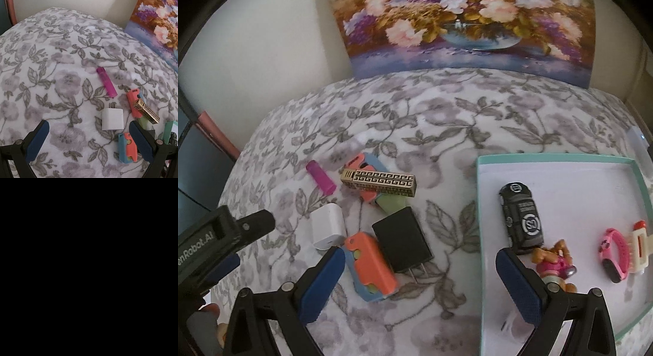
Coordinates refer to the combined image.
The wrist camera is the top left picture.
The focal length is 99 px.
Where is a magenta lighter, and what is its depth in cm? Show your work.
Position in the image: (106, 83)
Opposite edges: (99, 67), (114, 97)
Size in the image = √((114 − 99)² + (97 − 67)²) = 34 px
Actual size ≈ 8.2 cm
Depth = focal length × actual size / size in the image = 99 × 8.2 / 34 = 23.9 cm
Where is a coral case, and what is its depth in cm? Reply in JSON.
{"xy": [134, 102], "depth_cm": 19.7}
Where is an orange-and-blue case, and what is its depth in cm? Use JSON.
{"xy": [127, 147], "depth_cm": 16.6}
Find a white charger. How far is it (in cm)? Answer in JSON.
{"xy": [112, 119], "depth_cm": 18.0}
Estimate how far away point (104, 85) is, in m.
0.231
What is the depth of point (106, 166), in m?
0.163
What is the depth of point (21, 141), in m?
0.063
